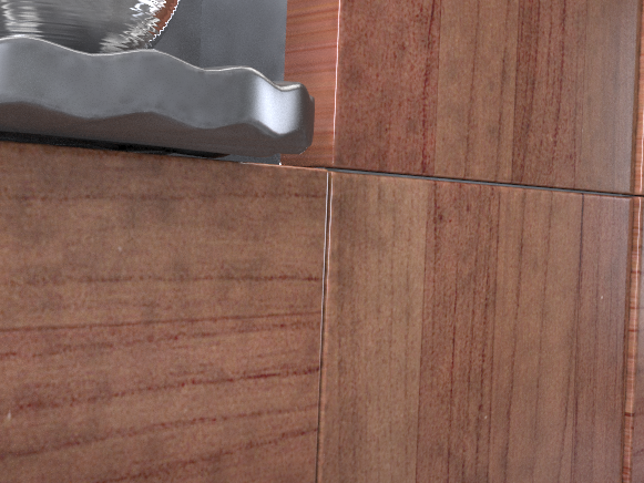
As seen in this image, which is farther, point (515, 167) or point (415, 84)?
point (515, 167)

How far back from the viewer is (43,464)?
1.29 feet

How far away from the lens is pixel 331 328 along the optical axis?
506 millimetres

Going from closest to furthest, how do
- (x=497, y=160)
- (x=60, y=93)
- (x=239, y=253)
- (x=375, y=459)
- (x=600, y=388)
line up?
1. (x=60, y=93)
2. (x=239, y=253)
3. (x=375, y=459)
4. (x=497, y=160)
5. (x=600, y=388)

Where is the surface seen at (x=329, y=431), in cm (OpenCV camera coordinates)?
(0, 10, 51)

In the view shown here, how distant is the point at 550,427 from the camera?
2.15ft

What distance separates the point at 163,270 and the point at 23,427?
0.09 meters

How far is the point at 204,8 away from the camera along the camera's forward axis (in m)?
0.58

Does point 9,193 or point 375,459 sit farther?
point 375,459

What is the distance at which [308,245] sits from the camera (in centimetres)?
49

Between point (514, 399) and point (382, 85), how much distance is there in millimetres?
227

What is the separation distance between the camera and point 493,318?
23.8 inches

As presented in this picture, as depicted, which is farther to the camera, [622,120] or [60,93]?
[622,120]

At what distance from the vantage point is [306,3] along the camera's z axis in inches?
20.3

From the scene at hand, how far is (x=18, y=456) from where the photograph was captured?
0.39 m

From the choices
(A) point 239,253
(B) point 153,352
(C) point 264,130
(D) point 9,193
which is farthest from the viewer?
(A) point 239,253

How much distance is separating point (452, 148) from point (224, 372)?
7.9 inches

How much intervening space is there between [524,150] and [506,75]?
0.05 meters

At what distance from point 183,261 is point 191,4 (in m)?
0.20

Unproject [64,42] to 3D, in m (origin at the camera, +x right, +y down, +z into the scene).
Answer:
(-0.09, -0.07, 0.34)

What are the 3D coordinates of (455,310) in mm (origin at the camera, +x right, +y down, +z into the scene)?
(78, 40, 577)

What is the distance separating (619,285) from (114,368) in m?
0.42

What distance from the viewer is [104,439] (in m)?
0.41
